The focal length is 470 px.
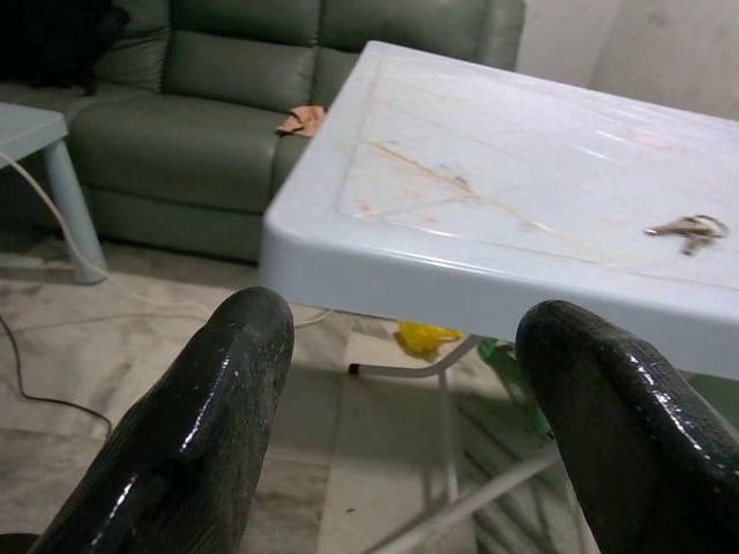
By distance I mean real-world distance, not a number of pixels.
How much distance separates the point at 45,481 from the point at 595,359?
1.046m

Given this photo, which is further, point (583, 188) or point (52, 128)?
point (52, 128)

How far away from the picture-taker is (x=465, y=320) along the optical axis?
0.259 meters

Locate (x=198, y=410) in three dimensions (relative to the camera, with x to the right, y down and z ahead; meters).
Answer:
(-0.022, 0.017, 0.061)

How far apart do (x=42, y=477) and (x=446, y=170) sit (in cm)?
92.2

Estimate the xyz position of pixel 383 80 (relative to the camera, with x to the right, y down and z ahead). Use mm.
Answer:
(15, -260, 621)

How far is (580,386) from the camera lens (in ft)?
0.261

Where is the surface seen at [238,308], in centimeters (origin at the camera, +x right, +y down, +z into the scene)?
(-2.5, 0.6, 8.7)

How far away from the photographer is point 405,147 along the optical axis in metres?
0.399

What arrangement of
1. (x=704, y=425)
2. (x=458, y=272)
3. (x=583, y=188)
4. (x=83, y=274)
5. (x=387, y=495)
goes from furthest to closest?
1. (x=83, y=274)
2. (x=387, y=495)
3. (x=583, y=188)
4. (x=458, y=272)
5. (x=704, y=425)

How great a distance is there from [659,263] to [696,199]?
0.558ft

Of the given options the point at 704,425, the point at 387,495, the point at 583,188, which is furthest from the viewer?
the point at 387,495

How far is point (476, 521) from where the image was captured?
902 mm

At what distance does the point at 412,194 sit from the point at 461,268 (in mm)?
88

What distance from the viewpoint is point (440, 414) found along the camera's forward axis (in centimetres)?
109.3

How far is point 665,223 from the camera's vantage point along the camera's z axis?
35.3 cm

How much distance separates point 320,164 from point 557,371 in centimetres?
27.6

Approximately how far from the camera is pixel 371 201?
0.981 ft

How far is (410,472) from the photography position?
959mm

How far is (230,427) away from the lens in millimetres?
65

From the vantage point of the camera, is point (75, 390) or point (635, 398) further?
point (75, 390)

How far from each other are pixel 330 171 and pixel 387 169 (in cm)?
4.7

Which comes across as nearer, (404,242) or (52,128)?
(404,242)
